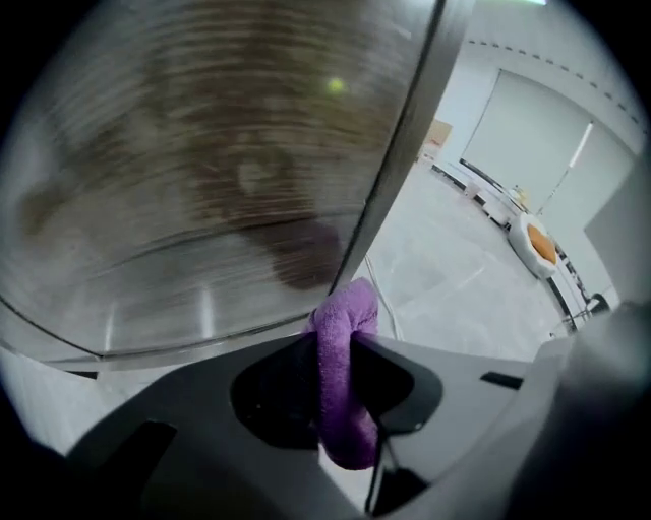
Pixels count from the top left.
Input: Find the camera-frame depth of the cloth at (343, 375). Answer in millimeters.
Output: 83 mm.
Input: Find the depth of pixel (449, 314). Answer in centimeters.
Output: 46.8 cm.
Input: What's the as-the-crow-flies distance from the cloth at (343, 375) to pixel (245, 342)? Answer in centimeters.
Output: 15.2 cm.
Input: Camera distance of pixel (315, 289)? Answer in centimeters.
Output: 14.2 cm.
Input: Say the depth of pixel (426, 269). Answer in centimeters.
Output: 58.9 cm.
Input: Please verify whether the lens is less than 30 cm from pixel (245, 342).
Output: Yes.
